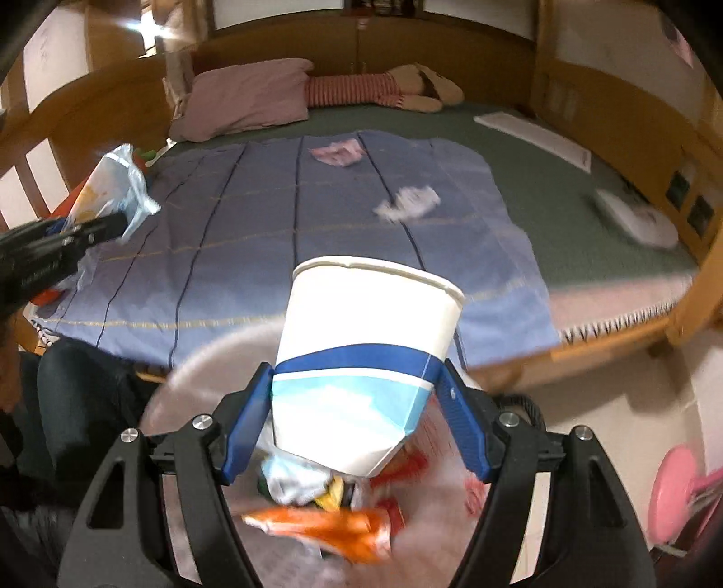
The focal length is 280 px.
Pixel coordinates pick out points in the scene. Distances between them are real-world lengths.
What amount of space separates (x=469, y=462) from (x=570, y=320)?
1.163 feet

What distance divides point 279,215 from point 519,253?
382 millimetres

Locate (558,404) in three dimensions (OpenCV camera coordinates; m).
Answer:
(0.527, 0.289, 0.548)

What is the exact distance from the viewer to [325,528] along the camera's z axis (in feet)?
0.541

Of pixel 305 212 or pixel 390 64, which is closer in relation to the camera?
pixel 305 212

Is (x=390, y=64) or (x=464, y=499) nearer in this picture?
(x=464, y=499)

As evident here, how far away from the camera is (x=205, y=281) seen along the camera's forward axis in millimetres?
346

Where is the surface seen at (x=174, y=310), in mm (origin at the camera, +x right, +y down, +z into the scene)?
(-245, 21, 313)

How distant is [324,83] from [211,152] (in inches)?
22.85

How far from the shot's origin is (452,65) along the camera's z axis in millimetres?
1054

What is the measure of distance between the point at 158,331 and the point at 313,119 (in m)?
0.870

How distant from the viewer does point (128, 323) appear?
0.981ft

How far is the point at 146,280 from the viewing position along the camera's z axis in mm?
351

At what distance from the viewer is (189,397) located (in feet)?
0.650

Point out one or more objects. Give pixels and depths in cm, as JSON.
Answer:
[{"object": "paper cup", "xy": [362, 358], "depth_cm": 10.2}, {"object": "open trash bag", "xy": [316, 520], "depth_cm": 17.0}, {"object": "white tissue", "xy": [407, 204], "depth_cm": 40.2}, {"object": "blue blanket", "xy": [253, 253], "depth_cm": 37.8}]

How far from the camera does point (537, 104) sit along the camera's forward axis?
1.094 meters

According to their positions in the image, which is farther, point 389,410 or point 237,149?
point 237,149

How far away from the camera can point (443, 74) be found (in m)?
1.102
